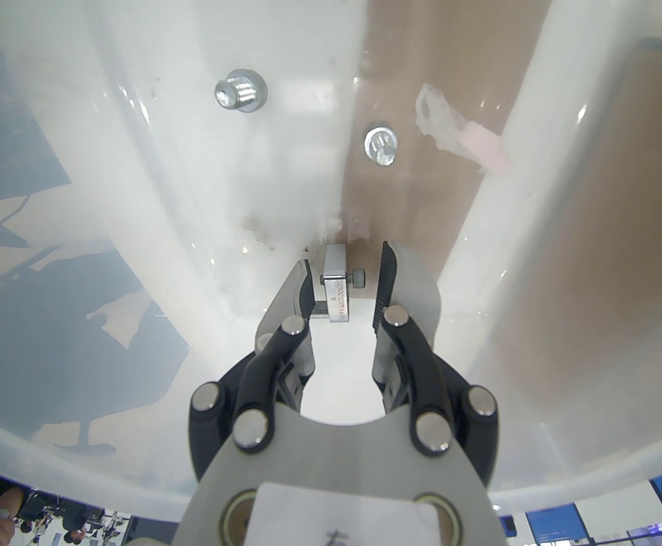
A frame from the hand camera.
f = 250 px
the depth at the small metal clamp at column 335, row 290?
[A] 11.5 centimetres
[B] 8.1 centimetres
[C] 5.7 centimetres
[A]
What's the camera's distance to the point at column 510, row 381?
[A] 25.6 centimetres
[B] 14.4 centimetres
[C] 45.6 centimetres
[B]
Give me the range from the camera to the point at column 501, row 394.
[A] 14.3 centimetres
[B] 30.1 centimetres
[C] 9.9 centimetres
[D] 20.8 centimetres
[A]
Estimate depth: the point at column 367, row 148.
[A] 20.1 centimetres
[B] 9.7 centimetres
[B]
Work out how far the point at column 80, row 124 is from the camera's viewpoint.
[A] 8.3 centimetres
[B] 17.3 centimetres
[A]
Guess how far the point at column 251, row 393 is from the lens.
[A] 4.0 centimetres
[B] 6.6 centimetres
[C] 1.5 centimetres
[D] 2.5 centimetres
[B]
